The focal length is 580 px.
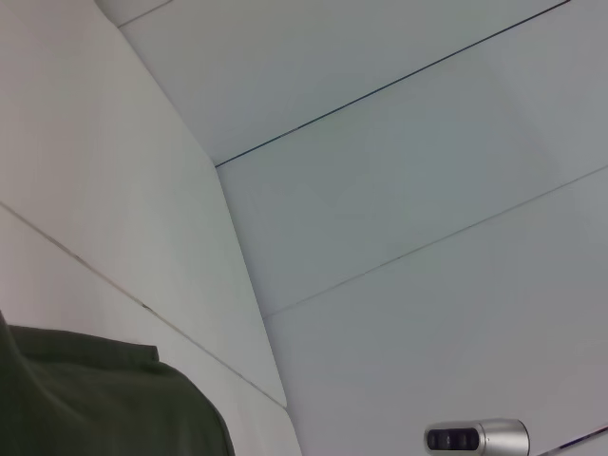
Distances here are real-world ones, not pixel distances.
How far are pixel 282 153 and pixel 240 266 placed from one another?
289mm

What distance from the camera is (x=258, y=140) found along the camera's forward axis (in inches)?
48.67

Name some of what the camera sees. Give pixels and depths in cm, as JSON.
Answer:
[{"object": "shirt", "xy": [95, 399], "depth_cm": 40.8}]

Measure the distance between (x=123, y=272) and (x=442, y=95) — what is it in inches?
32.76

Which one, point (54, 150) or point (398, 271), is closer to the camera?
point (54, 150)

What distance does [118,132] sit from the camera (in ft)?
2.368

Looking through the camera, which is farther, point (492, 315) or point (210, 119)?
point (210, 119)

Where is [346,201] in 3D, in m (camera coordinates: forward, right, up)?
(1.134, 0.095, 0.059)

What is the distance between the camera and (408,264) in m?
1.039

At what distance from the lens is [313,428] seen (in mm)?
952

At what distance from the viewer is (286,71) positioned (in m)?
1.114

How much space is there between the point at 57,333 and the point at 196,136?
0.818m

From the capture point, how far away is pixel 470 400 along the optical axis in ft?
2.968

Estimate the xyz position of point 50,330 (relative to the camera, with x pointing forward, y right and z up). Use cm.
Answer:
(39.4, -16.7, -6.7)

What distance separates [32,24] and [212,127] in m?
0.578

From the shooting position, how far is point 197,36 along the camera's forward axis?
997mm

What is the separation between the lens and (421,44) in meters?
1.158

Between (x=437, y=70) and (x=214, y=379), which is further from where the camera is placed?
(x=437, y=70)
